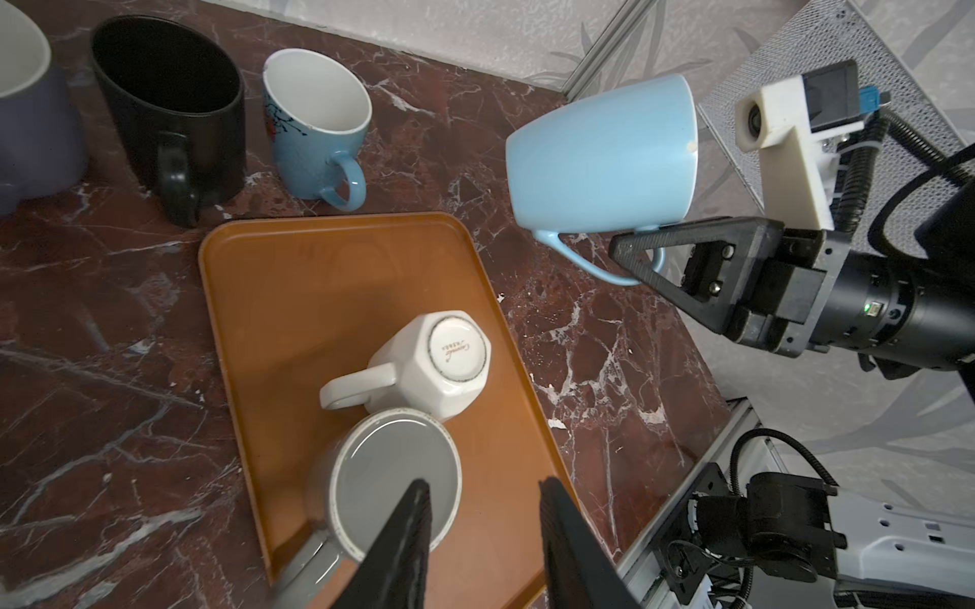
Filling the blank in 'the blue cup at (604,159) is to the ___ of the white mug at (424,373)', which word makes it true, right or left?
right

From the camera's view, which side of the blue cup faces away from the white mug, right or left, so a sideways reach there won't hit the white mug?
right

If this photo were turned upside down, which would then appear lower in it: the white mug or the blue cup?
the blue cup

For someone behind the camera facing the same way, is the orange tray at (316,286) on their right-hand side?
no

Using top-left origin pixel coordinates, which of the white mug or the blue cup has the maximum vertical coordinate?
the white mug

